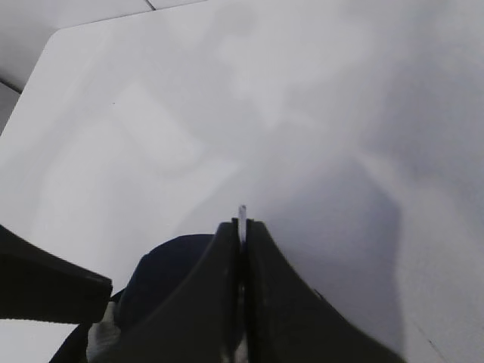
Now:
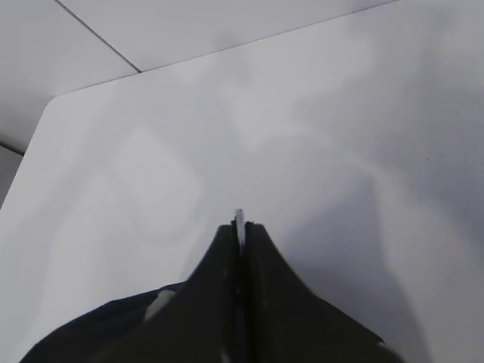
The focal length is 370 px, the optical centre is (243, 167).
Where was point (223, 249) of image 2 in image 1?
on the gripper
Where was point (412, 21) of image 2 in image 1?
out of view
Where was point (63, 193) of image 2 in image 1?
[68, 130]
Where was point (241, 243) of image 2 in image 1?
on the gripper
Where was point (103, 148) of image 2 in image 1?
[113, 86]
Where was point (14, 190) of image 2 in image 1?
[15, 124]
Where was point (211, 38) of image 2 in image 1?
out of view
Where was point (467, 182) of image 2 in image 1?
out of view
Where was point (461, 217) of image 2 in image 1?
out of view
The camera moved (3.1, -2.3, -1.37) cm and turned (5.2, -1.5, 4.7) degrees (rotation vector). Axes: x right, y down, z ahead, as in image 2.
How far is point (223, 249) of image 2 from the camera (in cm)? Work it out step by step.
Same point in image 1: it moves with the camera, so can't triangulate
Depth by eye: about 9.7 cm
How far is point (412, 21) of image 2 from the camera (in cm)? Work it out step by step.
Same point in image 1: out of view, so can't triangulate
Depth by eye: about 37.3 cm
